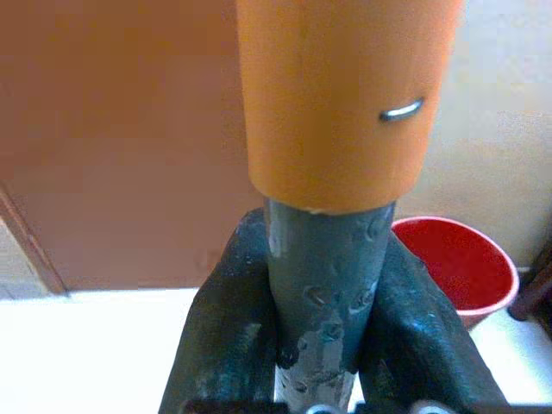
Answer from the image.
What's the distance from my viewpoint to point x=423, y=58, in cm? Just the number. 4.2
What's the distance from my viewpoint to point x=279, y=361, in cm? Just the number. 7.4
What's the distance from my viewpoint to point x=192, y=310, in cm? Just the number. 6.3
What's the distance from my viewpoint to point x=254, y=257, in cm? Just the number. 6.9
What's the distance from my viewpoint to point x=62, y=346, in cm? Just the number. 85.0
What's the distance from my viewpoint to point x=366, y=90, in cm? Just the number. 4.6
